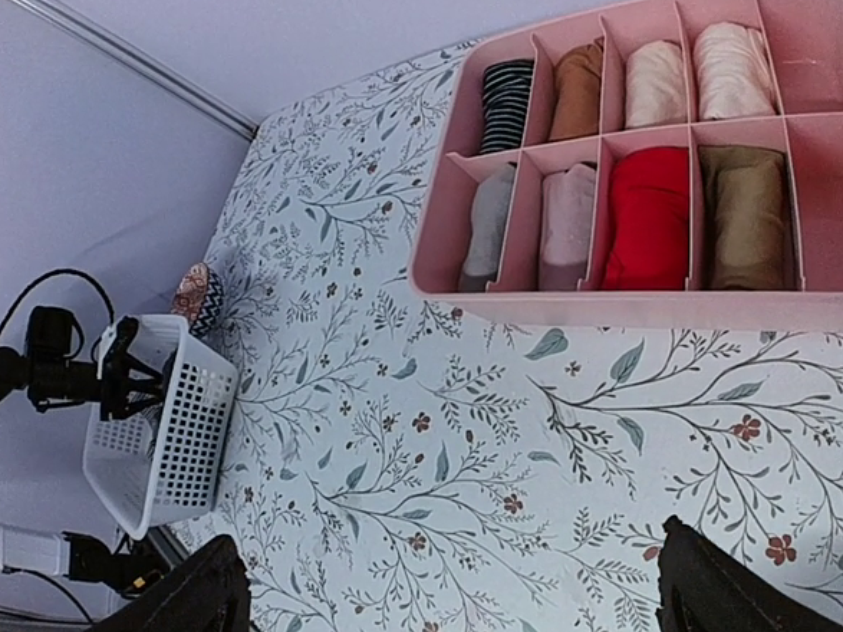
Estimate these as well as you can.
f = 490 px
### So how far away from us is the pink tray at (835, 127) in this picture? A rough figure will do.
The camera is 20 cm from the pink tray at (835, 127).

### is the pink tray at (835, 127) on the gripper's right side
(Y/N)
Y

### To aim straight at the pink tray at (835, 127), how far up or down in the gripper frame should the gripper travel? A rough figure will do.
It's 10 cm up.

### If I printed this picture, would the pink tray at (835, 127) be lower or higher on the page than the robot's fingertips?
In the picture, the pink tray at (835, 127) appears higher than the robot's fingertips.

